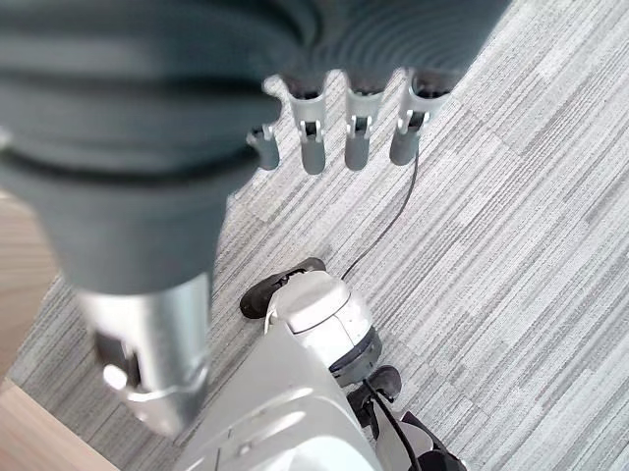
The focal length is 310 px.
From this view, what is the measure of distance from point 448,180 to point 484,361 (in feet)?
1.250

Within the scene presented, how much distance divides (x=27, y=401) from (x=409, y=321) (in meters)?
0.743

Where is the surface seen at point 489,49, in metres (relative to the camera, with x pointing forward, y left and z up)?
(0.584, -0.360, 0.384)

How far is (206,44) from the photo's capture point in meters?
0.042

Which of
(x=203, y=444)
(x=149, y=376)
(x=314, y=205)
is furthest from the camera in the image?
(x=314, y=205)

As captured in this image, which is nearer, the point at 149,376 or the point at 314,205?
the point at 149,376

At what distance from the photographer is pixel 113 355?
0.070 meters

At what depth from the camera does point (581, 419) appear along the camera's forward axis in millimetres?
672

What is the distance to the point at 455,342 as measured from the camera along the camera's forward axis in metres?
0.640

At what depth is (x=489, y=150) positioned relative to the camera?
0.601 metres

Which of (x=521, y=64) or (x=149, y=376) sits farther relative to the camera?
(x=521, y=64)

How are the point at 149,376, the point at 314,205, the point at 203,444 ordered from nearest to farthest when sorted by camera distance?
the point at 149,376, the point at 203,444, the point at 314,205

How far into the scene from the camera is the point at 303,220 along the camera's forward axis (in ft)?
1.916

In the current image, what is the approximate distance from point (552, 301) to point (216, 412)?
0.711m

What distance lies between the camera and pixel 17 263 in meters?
0.490

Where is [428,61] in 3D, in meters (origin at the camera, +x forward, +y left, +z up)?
(0.074, -0.031, 0.045)

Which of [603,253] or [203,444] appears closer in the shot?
[203,444]

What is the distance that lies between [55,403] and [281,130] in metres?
0.692

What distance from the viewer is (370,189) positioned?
1.918ft

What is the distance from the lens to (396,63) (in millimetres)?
74

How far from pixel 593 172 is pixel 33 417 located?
1192mm

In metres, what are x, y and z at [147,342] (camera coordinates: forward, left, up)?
(0.068, 0.033, -0.020)

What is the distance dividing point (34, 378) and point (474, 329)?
2.874 ft
